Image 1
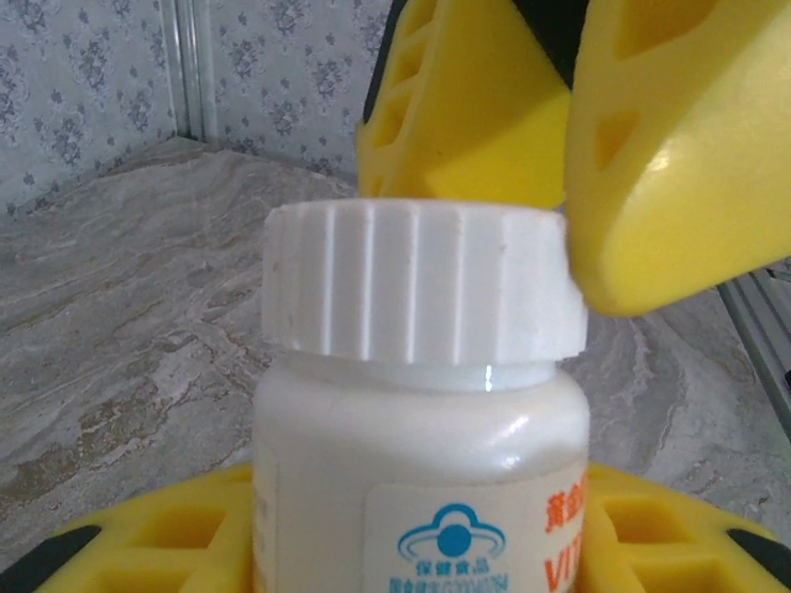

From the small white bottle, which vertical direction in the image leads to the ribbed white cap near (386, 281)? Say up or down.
up

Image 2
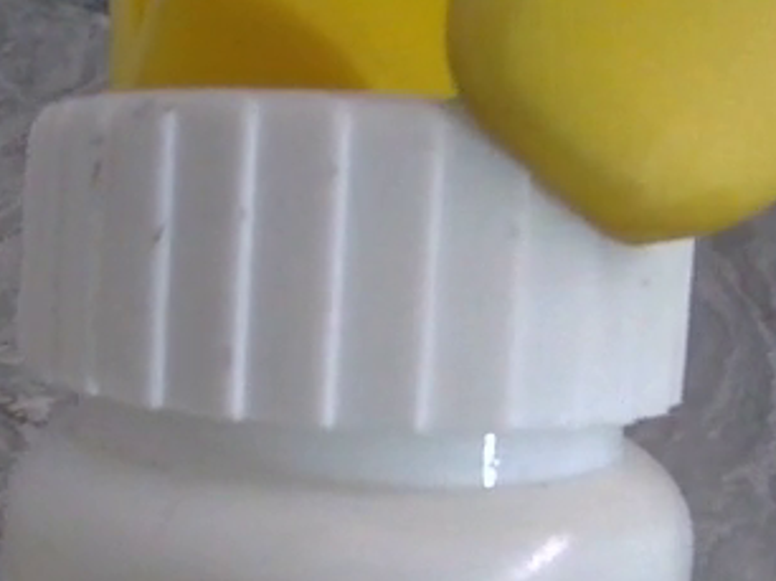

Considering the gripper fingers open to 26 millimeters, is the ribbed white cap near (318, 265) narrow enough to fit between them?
yes

